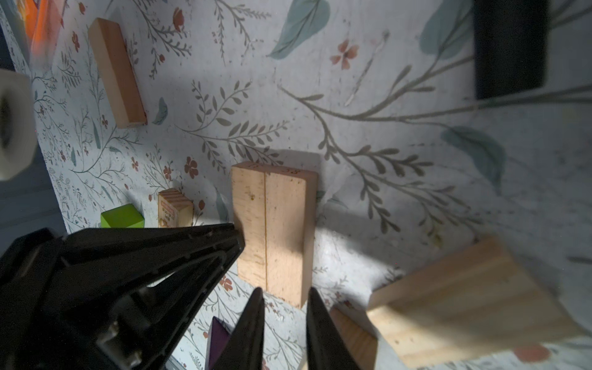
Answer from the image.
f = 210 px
Does pushing the gripper 2.5 cm ahead make its fingertips overshoot the purple block at (219, 335)?
A: Yes
B: No
Answer: B
Along the horizontal axis, is the gripper to the left of the purple block at (219, 335)?
A: No
B: Yes
Answer: A
Is the purple block at (219, 335) down or up from the lime-green block at (124, 216) as it appears in the image?
A: up
B: down
Answer: B
Looking at the picture, would you say the lime-green block at (124, 216) is left or right of the purple block at (219, 335)?
A: left
B: right
Answer: A
